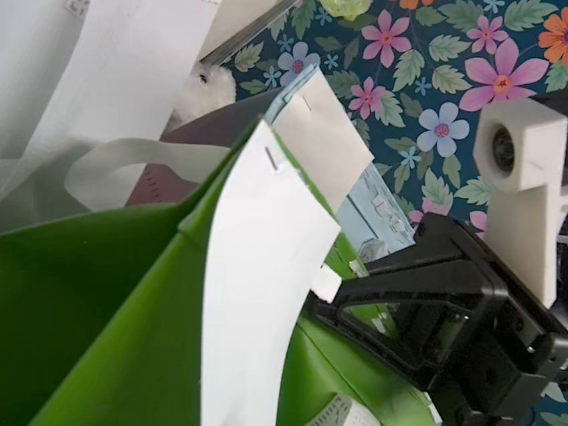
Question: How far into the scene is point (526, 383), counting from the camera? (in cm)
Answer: 18.9 cm

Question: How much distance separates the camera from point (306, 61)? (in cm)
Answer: 90.6 cm

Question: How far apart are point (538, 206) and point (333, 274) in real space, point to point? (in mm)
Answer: 93 mm

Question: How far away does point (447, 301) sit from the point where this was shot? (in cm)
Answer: 19.9 cm

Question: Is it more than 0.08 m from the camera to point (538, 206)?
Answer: yes

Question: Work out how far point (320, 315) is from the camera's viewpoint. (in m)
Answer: 0.207 m

